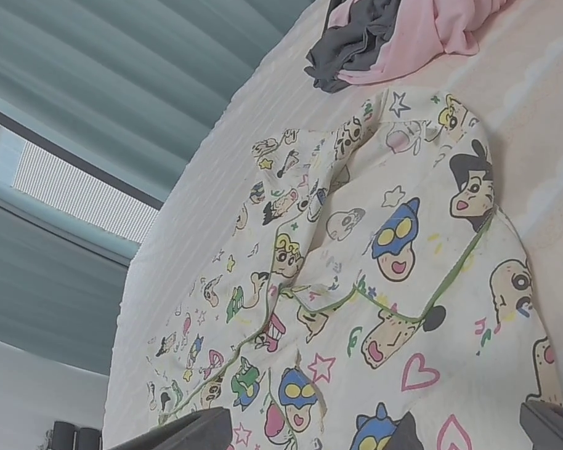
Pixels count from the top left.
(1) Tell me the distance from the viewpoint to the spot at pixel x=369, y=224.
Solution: It's roughly 9.9 in from the lens.
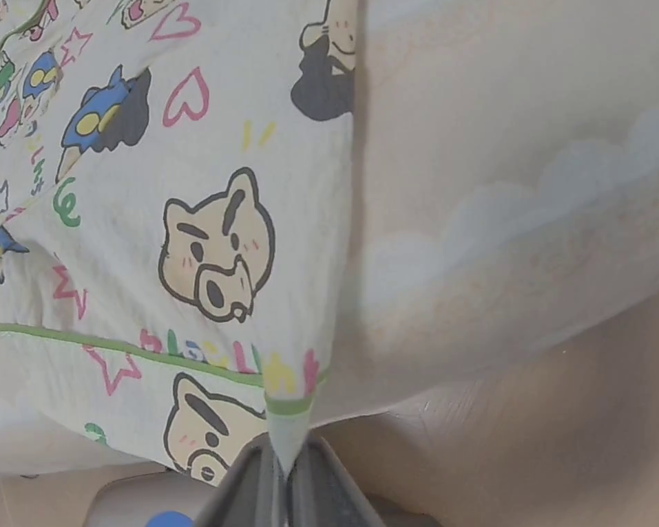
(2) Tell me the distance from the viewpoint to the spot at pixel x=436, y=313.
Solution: It's roughly 3.6 in from the lens.
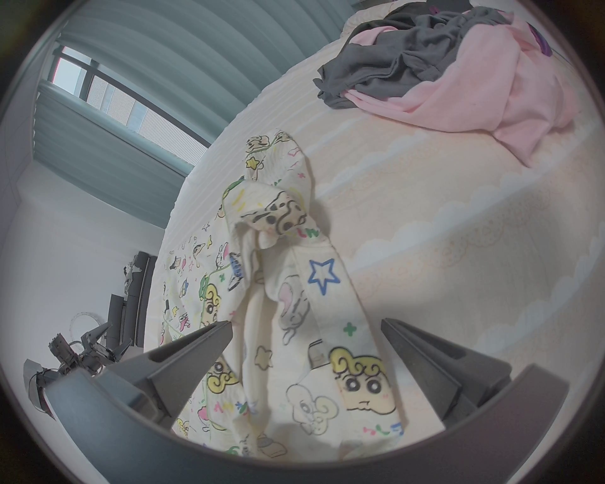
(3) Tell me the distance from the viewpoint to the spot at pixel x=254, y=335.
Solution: It's roughly 5.0 in from the lens.
